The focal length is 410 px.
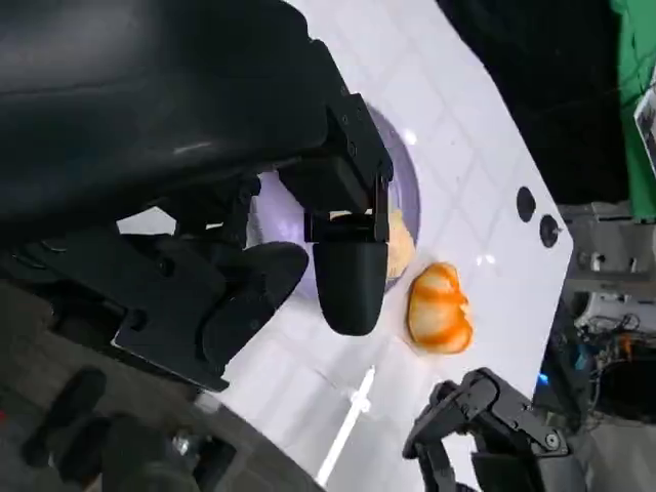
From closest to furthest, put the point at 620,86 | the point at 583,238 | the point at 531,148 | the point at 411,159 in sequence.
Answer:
1. the point at 411,159
2. the point at 620,86
3. the point at 531,148
4. the point at 583,238

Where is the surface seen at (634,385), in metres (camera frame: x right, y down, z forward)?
(1.627, 0.750, 2.153)

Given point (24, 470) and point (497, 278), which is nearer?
point (497, 278)

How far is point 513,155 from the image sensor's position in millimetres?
622

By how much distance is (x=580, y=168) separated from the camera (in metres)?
0.904

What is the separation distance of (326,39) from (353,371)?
33.1cm

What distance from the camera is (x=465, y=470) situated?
51.6cm

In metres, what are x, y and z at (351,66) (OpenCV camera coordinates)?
(0.018, -0.187, 0.413)

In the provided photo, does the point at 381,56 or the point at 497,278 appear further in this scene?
the point at 497,278

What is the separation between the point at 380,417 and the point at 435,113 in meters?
0.364

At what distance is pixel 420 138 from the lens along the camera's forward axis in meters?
0.482

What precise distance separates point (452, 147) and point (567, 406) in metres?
1.266

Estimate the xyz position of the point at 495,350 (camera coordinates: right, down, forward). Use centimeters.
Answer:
(23.1, 14.7, 57.5)

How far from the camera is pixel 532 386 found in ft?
2.111

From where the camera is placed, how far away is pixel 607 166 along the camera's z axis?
34.28 inches

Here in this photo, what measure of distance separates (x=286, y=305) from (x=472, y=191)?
0.326 meters

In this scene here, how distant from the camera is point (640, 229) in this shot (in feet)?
10.048

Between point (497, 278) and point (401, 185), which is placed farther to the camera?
point (497, 278)

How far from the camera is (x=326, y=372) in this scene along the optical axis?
381 millimetres

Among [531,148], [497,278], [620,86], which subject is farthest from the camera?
[531,148]

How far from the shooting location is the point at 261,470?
1.159 meters

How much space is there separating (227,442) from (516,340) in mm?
843

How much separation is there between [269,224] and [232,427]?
3.131 feet
